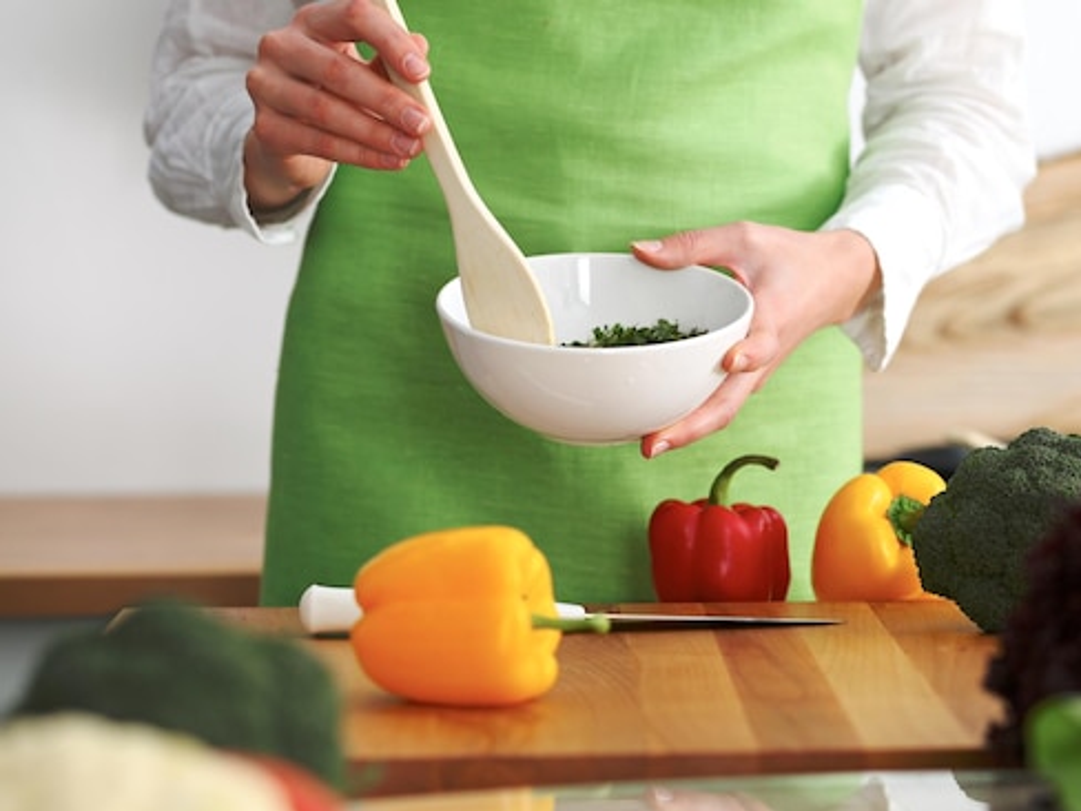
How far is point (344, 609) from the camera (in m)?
1.23
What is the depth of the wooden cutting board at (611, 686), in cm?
110.0
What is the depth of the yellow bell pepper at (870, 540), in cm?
139.9
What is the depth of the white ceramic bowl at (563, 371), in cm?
135.9
